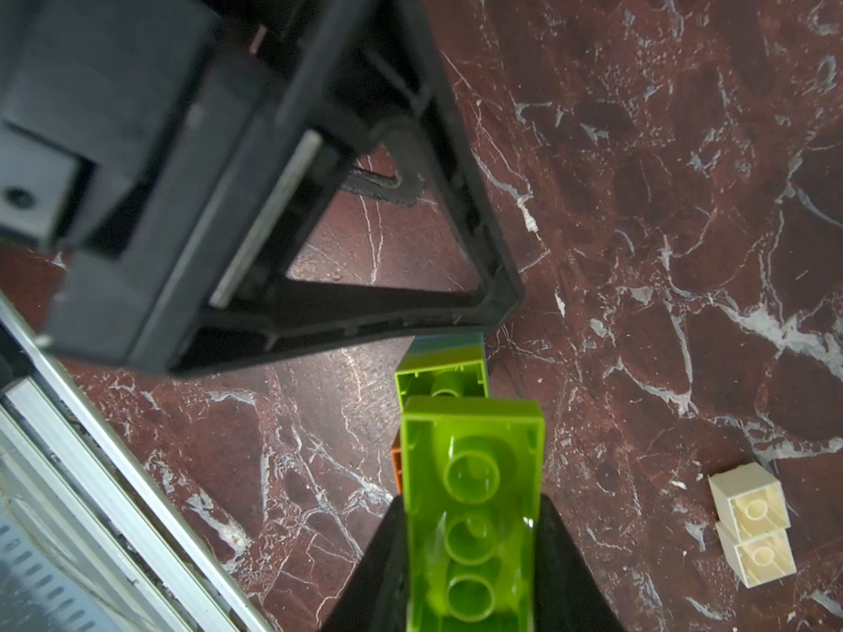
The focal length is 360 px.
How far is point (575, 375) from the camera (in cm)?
22.8
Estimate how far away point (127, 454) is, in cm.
24.4
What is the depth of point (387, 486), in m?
0.245
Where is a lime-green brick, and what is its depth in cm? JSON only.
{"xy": [472, 441], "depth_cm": 8.1}
